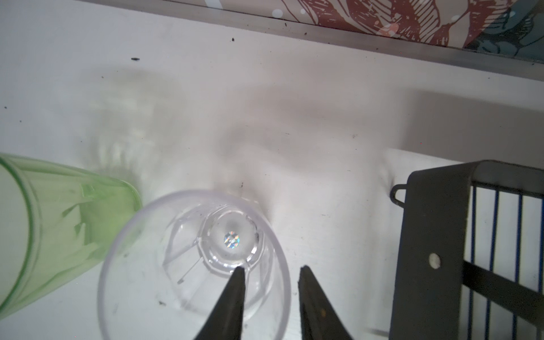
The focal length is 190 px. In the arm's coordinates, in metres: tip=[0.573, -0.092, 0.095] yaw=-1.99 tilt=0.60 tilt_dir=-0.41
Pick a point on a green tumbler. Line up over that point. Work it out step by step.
Green tumbler: at (59, 220)
Spot straight below the gripper: (269, 238)
Gap right in the picture ≈ -0.109 m
Gap up in the picture ≈ 0.026 m
Picture right, in the arm's axes = (cos(yaw), sin(yaw)) = (cos(-1.99), sin(-1.99)) = (-0.407, -0.913)
Picture up, in the arm's axes = (-sin(yaw), cos(yaw)) = (0.913, -0.407)
Move = gap right * picture right + gap up * picture up = -0.109 * (-0.407, -0.913) + 0.026 * (0.913, -0.407) = (0.068, 0.089) m
New position = tip + move = (0.573, -0.092) + (0.068, 0.089) = (0.641, -0.003) m
Length of the move = sqrt(0.068^2 + 0.089^2) = 0.112 m
Lined up before the move (within 0.02 m)? 0.112 >= 0.02, so no
